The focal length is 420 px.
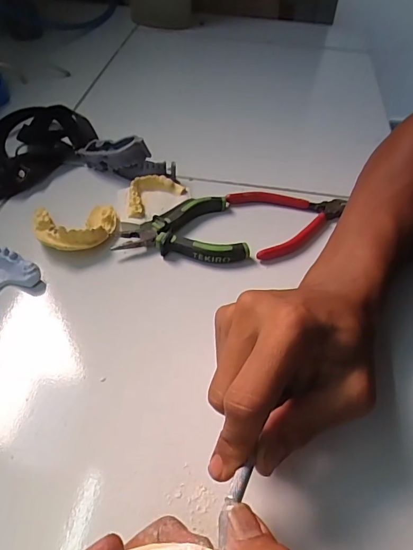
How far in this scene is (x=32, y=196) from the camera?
0.42 meters

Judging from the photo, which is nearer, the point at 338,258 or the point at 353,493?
the point at 353,493

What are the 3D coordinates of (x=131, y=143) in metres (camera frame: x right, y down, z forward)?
(-0.074, -0.129, 0.415)

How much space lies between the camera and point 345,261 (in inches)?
12.10

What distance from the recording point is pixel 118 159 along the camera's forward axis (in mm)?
424

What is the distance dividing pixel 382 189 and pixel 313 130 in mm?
1086

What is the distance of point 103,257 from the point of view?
366 mm

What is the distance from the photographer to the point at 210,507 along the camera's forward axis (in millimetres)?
246

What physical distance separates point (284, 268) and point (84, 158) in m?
0.24

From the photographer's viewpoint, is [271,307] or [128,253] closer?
[271,307]

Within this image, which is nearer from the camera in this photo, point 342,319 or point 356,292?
point 342,319

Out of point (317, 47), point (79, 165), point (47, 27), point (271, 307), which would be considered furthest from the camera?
point (317, 47)

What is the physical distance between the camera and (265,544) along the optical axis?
0.570ft

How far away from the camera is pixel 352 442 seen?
0.859 feet

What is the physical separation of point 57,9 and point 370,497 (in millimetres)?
1062

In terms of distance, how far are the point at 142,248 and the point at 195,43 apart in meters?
0.57

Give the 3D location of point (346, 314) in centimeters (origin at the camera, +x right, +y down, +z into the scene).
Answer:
(8.0, 2.3, 24.2)

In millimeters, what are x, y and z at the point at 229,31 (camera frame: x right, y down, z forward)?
(42, -450, 782)

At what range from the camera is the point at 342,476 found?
0.25 meters

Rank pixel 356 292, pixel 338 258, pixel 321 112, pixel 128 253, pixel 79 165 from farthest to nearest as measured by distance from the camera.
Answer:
pixel 321 112, pixel 79 165, pixel 128 253, pixel 338 258, pixel 356 292

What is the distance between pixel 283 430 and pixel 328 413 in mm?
26

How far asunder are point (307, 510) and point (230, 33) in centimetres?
80.0

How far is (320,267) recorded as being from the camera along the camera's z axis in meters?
0.32
